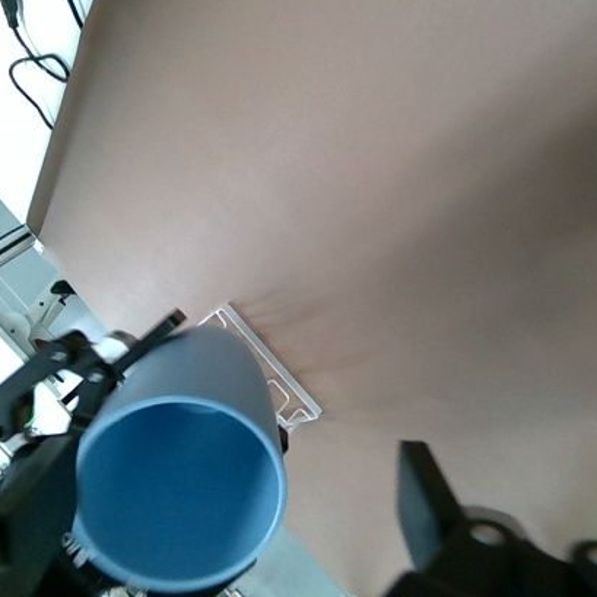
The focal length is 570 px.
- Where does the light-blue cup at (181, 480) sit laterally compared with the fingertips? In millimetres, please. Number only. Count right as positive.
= -36
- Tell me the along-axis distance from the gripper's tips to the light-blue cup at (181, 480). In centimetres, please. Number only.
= 10.0
